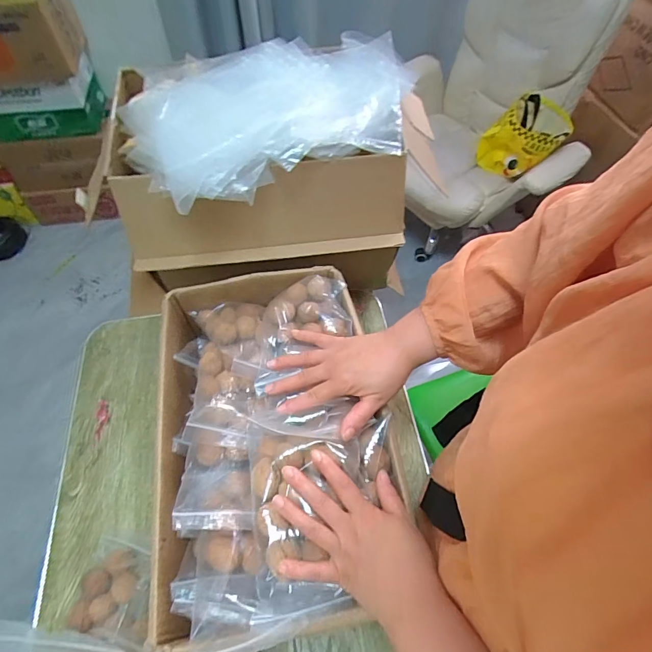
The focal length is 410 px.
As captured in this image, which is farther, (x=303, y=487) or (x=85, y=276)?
(x=85, y=276)

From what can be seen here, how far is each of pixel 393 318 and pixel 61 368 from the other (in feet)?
4.204

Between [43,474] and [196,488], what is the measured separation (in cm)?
110.4

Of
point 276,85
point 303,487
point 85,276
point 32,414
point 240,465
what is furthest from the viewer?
point 85,276

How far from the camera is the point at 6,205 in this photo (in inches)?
60.92

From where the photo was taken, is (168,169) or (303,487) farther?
(168,169)

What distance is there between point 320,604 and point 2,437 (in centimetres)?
133.3

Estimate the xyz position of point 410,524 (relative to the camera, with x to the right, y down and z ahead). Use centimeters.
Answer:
(7.8, 18.4, 37.6)

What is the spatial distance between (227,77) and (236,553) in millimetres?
596

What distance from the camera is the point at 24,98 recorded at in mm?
1272

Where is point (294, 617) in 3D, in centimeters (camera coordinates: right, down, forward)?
(-2.8, 26.0, 36.1)

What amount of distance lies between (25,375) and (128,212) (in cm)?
116.3

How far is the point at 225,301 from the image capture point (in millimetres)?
582

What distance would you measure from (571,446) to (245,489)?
0.343 metres

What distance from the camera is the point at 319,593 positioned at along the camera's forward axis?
0.377 m

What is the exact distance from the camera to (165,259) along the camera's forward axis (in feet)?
1.895

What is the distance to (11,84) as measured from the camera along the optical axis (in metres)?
1.231

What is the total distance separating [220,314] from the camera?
586 millimetres

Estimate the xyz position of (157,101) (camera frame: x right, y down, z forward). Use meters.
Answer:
(-0.224, -0.299, 0.539)

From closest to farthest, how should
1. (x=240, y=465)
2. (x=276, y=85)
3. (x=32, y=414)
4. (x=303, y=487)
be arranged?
(x=303, y=487) → (x=240, y=465) → (x=276, y=85) → (x=32, y=414)

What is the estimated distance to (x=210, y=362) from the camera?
0.504m

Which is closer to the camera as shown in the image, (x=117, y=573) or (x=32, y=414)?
(x=117, y=573)

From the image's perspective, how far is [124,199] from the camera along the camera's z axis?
1.733ft
